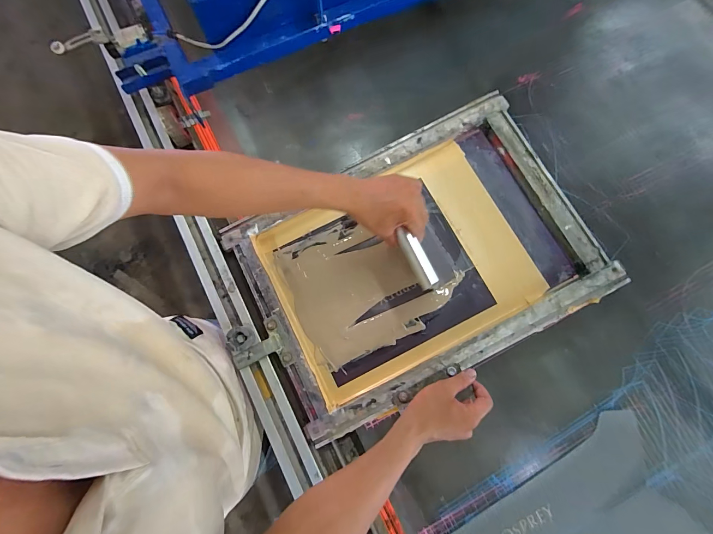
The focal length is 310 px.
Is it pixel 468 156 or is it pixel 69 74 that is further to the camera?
pixel 69 74

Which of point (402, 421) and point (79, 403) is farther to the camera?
point (402, 421)

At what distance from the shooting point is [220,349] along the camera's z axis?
51.2cm

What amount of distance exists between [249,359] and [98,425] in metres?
0.31

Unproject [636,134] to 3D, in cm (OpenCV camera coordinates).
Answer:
(55.2, -26.0, 61.4)

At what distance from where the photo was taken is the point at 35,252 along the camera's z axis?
210mm

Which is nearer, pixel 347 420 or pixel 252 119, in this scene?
pixel 347 420

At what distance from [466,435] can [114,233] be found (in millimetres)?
1506

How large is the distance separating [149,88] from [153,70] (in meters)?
0.04

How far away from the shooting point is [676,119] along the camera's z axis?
24.48 inches

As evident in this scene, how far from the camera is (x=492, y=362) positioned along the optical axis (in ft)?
1.80

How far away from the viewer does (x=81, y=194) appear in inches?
9.41

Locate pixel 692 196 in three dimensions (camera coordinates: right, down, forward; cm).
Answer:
(63.4, -13.3, 58.8)

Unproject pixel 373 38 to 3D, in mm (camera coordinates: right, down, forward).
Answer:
(40, -515, 705)

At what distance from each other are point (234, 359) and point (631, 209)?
763mm

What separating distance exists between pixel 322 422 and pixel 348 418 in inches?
1.65

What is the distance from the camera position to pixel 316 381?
1.676 ft

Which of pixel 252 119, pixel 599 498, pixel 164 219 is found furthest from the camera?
pixel 164 219

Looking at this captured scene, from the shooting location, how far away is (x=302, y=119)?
0.65 meters

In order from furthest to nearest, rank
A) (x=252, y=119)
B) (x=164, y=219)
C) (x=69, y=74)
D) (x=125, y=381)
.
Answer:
(x=69, y=74)
(x=164, y=219)
(x=252, y=119)
(x=125, y=381)

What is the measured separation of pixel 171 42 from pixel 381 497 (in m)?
0.78

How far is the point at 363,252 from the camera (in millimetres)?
561

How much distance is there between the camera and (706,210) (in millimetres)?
581
